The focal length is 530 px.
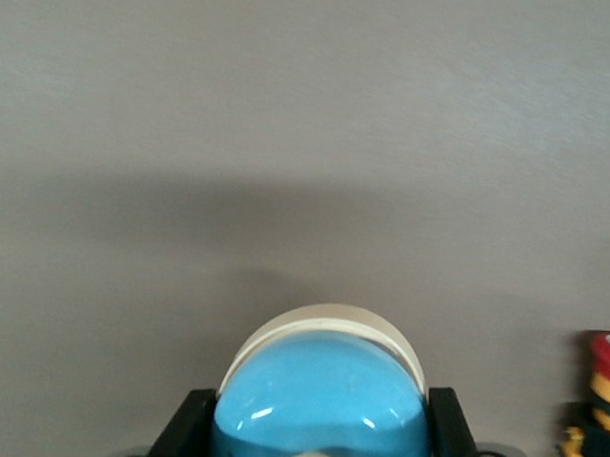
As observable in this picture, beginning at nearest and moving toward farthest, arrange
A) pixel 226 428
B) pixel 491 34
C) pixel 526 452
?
pixel 226 428 → pixel 491 34 → pixel 526 452

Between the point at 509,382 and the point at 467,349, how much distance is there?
25mm

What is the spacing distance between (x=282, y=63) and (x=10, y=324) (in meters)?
0.184

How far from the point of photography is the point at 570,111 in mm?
223

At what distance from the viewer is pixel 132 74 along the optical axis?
249 mm

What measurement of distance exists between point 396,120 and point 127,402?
0.620ft

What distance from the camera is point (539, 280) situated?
0.234 metres

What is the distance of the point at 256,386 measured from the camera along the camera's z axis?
0.128 m

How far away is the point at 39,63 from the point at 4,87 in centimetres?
2.0

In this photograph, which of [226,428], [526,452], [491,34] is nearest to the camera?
[226,428]

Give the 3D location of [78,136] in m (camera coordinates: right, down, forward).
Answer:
(-0.105, -0.043, 0.257)

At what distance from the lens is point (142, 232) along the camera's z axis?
0.848 ft

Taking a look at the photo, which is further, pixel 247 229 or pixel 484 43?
pixel 247 229

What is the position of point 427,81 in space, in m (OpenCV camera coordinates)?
(0.054, -0.065, 0.230)

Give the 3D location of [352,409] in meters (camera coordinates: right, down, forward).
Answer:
(0.011, 0.041, 0.122)

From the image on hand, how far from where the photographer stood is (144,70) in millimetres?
248

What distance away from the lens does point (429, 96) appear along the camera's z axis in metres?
0.231

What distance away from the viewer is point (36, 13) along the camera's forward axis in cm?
25.2

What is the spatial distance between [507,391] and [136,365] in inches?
7.02

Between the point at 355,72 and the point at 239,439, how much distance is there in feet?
0.541

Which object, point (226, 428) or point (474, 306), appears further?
point (474, 306)

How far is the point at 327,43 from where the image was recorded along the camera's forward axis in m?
0.234
